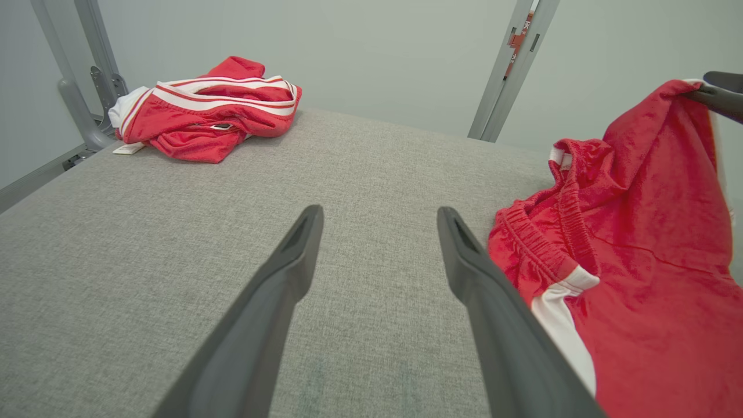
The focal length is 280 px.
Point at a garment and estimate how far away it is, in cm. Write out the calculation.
Pixel: (192, 116)
Edges: (126, 142), (294, 85)
Apparent size = √((294 - 126)² + (142 - 85)²) = 177 px
Physical size ≈ 19.5 cm
Distance from the camera = focal length · physical size / apparent size = 280 · 19.5 / 177 = 30.8 cm
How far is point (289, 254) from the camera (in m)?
0.08
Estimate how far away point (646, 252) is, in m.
0.22
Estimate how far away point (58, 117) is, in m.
0.65
